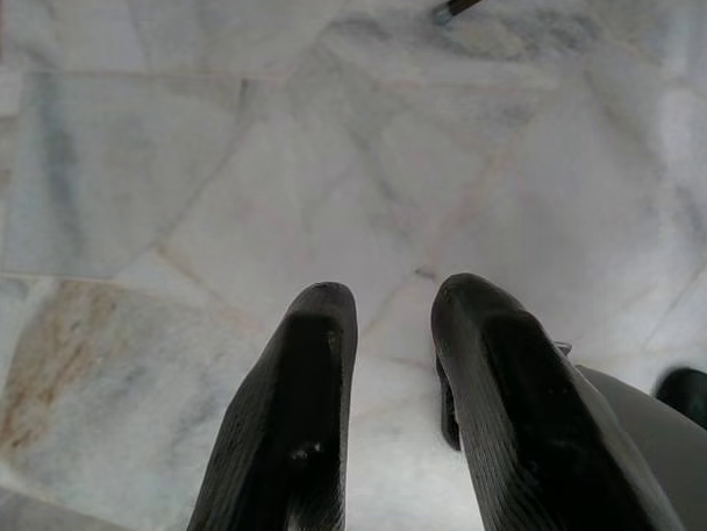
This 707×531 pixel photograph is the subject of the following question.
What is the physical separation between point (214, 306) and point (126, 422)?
0.706 ft

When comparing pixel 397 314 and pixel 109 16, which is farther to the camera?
pixel 109 16

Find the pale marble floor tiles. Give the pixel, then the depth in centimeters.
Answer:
[161,160], 73.1 centimeters

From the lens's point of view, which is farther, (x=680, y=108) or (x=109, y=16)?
(x=109, y=16)

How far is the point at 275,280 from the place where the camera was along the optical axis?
0.694 m

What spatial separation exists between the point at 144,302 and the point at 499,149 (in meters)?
0.568

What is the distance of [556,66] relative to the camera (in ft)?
2.233

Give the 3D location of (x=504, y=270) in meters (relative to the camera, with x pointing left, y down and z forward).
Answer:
(-0.212, 0.007, 0.662)

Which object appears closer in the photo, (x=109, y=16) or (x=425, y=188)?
(x=425, y=188)

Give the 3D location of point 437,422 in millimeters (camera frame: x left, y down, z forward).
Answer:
(-118, 218, 658)

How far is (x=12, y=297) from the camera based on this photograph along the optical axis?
29.01 inches

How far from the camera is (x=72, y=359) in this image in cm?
72.0

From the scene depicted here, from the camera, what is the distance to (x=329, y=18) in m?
0.720

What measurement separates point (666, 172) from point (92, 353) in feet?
2.881

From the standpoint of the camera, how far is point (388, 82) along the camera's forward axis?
27.58 inches

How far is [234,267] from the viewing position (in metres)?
0.702

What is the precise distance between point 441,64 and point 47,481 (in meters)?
0.849

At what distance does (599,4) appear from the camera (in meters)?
0.684
